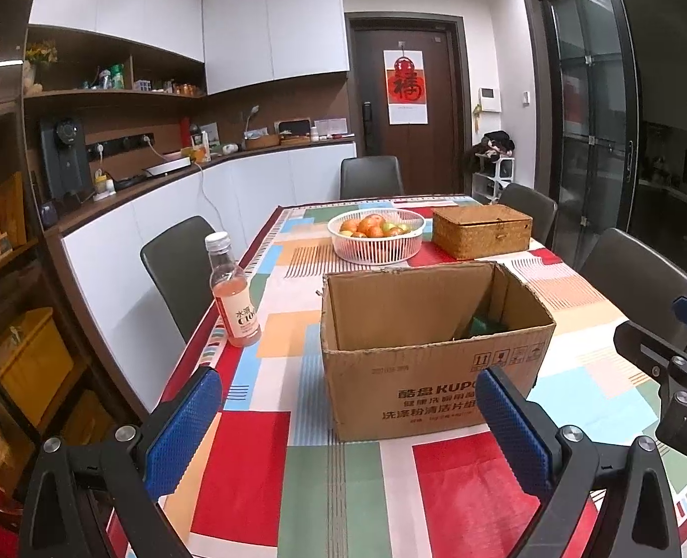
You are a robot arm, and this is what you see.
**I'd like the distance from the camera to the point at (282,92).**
Looks like 2018 millimetres.

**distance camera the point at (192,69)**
Roughly 1655 millimetres.

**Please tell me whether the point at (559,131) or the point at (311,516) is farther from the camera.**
The point at (559,131) is the farther one.

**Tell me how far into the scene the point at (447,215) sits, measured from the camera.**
Depth: 738 millimetres.

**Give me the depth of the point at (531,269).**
Roughly 644 millimetres from the viewpoint.

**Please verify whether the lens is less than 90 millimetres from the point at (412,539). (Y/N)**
N

